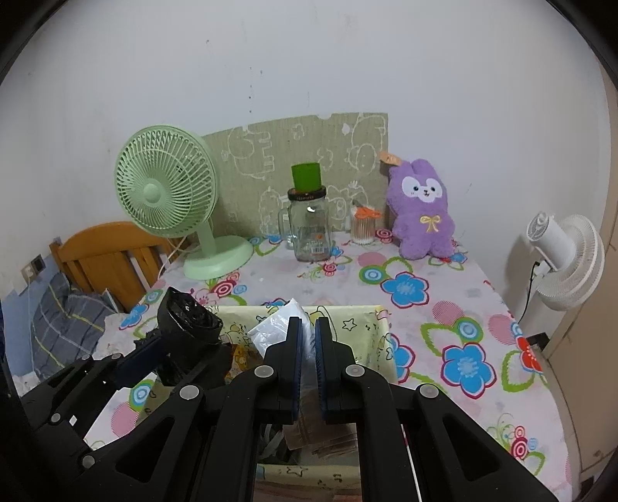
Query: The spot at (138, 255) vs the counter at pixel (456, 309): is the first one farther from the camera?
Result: Yes
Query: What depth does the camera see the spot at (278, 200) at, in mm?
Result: 558
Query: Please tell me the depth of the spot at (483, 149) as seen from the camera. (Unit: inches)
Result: 16.6
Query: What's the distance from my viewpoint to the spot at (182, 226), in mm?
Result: 382
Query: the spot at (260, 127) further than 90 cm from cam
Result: No
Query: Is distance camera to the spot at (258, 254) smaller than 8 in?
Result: No
